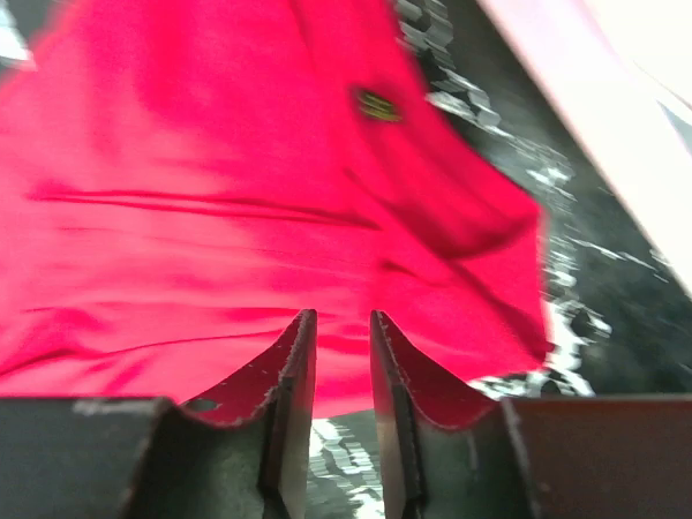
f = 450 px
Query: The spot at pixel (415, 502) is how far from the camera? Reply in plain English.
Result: 2.6 inches or so.
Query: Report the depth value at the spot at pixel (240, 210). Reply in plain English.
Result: Roughly 8.4 inches.
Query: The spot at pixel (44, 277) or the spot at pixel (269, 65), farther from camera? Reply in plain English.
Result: The spot at pixel (44, 277) is further away.
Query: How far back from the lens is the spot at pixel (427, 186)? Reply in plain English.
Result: Close to 7.6 inches.
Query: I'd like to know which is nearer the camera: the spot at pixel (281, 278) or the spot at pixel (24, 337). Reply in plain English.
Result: Looks like the spot at pixel (281, 278).
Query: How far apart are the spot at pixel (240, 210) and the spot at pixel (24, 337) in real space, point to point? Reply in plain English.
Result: Roughly 6.5 inches in a straight line.
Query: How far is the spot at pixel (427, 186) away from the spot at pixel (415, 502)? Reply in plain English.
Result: Best guess: 5.8 inches.
